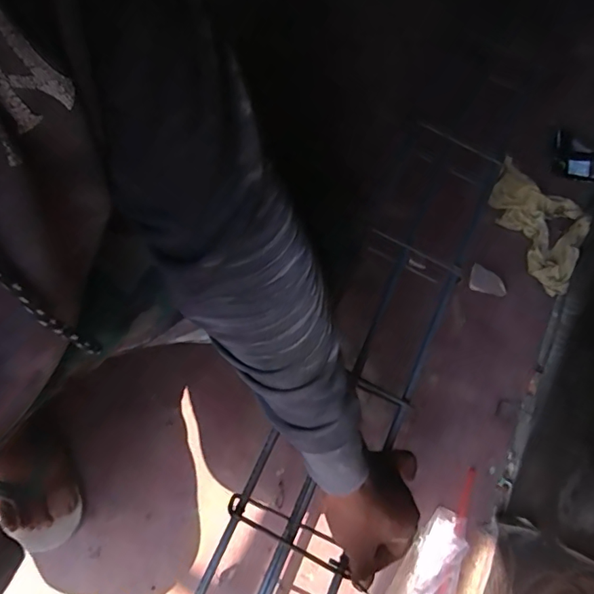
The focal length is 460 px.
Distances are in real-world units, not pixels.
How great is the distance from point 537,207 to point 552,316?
7.64 inches

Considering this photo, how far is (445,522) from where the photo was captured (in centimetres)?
69.0

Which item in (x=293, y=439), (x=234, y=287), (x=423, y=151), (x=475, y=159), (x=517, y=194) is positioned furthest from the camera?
(x=517, y=194)

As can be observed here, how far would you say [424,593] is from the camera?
668 millimetres

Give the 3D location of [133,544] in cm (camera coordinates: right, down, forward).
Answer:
(-22.7, 34.2, 68.0)

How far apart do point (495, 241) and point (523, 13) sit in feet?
2.163

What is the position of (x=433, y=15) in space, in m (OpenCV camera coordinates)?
(0.342, -0.705, 1.094)

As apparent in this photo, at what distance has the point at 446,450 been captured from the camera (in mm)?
739

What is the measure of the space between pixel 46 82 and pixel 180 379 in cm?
58.1

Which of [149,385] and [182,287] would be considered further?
[149,385]

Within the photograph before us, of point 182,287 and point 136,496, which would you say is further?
point 136,496

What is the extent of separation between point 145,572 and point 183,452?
0.156m

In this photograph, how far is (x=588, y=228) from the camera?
78.9 centimetres

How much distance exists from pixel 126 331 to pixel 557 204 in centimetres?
75.4

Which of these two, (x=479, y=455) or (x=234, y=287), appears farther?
(x=479, y=455)

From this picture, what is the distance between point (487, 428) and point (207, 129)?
0.660 meters

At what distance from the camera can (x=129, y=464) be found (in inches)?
27.63

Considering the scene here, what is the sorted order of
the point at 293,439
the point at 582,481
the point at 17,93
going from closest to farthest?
the point at 17,93, the point at 293,439, the point at 582,481

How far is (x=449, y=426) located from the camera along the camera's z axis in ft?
2.457

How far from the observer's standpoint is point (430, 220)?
2.544 ft

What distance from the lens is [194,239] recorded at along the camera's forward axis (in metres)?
0.294

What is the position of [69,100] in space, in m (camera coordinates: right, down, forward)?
(-0.101, -0.088, 0.201)

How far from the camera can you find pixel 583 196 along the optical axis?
2.672 feet
